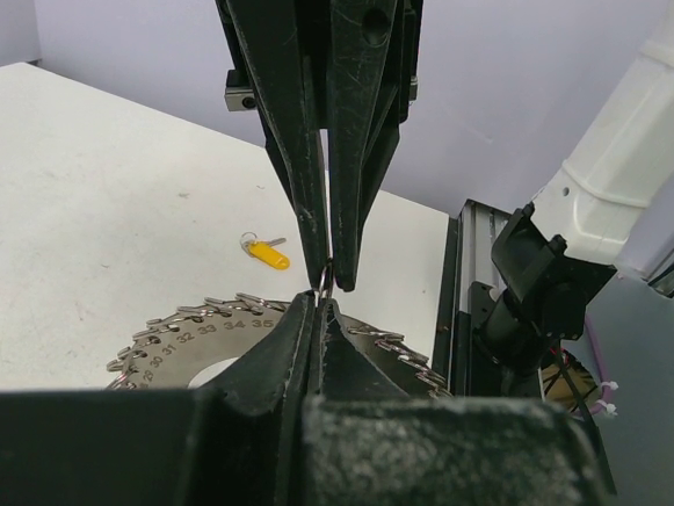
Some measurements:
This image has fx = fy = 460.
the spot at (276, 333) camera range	0.108 m.
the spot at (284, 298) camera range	0.441 m.
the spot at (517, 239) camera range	0.387 m.
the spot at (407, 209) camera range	0.644 m.
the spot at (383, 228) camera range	0.588 m.
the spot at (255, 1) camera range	0.124 m.
